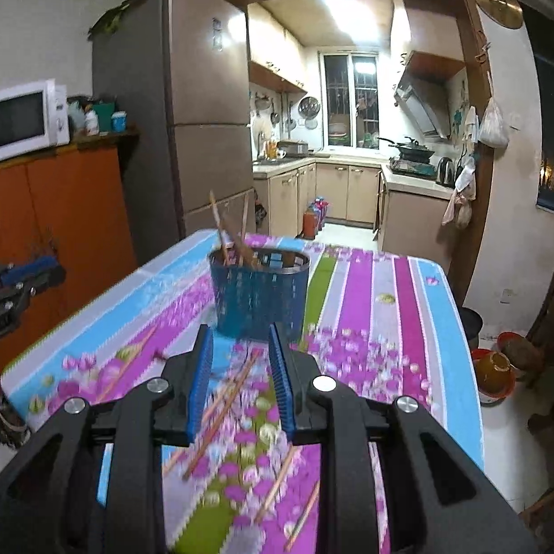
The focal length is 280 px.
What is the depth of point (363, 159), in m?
2.882
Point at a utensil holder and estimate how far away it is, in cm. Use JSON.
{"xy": [253, 299], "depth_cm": 40.5}
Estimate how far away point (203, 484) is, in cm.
23.3
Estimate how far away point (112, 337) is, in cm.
46.6
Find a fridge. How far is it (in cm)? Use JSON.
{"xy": [173, 65], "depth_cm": 80.6}
